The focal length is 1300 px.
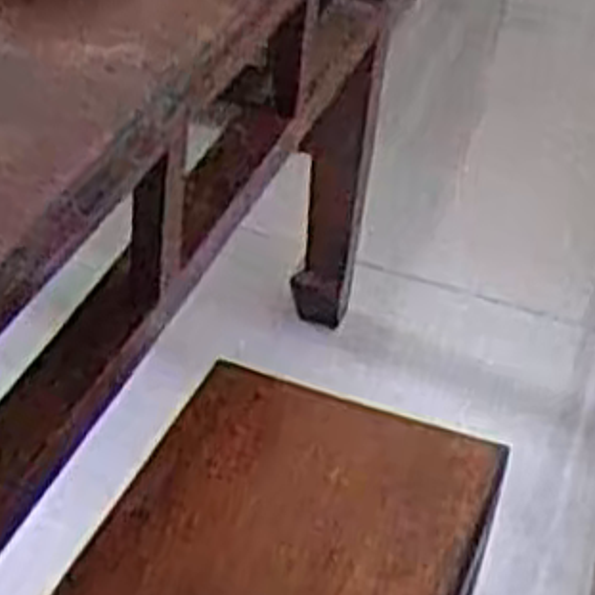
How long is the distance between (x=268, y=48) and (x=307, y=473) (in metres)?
0.337

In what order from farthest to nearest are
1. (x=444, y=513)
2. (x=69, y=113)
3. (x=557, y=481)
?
(x=557, y=481) > (x=444, y=513) > (x=69, y=113)

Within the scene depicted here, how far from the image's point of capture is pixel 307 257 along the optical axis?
1.335 meters

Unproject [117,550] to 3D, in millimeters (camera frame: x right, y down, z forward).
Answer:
(-104, 145, 759)

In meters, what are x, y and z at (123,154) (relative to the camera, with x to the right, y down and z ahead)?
(-0.077, -0.064, 0.577)

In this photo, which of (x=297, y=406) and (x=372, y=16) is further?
(x=372, y=16)

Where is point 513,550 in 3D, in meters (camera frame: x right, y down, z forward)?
(0.190, 0.222, 1.154)

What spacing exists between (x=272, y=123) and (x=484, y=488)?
13.45 inches

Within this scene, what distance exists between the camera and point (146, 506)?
775mm

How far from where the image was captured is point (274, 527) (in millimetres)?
722

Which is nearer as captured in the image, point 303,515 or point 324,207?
point 303,515

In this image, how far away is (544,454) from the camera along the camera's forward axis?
3.861ft

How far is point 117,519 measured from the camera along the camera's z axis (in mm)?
774

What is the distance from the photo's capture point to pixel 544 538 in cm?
115.4

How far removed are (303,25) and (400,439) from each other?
31.1 cm

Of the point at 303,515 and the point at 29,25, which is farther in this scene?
the point at 303,515

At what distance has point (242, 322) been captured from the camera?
1.296 meters

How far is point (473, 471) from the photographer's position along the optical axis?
71.0 centimetres

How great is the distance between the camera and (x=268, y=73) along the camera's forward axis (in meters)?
0.923

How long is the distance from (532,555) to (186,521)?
49.2 centimetres

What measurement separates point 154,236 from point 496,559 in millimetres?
575

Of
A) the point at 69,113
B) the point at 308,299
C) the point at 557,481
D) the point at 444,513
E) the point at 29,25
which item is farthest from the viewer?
the point at 308,299
